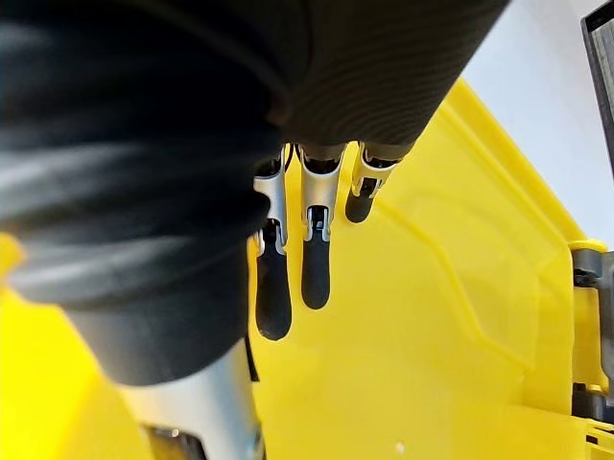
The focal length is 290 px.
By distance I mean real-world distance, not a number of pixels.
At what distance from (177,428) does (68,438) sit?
0.083 m

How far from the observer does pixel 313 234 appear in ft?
0.482

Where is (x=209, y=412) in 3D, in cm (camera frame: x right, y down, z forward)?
(-2.0, 3.9, 6.6)

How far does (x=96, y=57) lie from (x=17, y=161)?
18 mm

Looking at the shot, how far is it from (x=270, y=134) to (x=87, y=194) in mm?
32

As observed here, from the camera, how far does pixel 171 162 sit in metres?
0.044

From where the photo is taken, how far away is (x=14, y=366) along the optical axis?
0.106 metres

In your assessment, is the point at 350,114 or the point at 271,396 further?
the point at 271,396

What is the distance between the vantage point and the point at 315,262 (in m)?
0.150

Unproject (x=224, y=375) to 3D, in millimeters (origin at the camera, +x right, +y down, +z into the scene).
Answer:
(-17, 30, 66)

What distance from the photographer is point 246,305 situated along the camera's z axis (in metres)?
0.067

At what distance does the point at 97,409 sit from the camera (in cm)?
11.3

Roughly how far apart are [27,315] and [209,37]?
0.419ft

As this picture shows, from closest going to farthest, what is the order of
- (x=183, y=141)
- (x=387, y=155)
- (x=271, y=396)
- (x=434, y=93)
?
(x=183, y=141), (x=434, y=93), (x=387, y=155), (x=271, y=396)

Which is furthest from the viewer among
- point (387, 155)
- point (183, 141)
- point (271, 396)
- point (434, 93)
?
point (271, 396)

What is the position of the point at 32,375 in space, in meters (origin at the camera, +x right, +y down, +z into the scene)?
(-0.101, 0.050, 0.108)

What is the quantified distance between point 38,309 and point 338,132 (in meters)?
0.128

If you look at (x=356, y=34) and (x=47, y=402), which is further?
(x=47, y=402)

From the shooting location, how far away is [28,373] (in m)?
0.108

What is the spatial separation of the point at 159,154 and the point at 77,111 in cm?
1.1

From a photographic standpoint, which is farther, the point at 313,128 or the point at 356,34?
the point at 313,128

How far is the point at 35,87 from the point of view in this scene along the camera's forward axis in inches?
1.37

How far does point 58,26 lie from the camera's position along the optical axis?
0.033 metres
